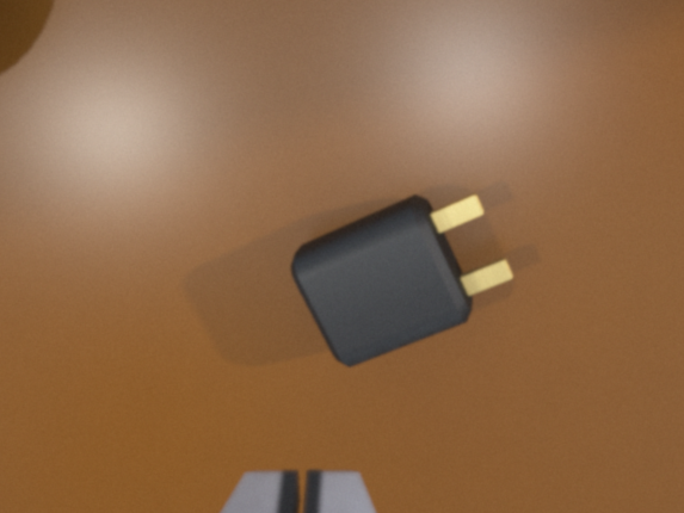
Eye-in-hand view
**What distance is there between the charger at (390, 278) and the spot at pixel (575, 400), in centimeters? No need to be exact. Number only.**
8

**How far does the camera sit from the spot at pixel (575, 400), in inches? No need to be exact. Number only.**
10

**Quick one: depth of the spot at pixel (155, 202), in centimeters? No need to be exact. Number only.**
26

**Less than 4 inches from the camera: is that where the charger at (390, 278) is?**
nope

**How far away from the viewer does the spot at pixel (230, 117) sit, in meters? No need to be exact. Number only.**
0.25

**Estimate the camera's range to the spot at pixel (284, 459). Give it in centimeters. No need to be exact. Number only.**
28

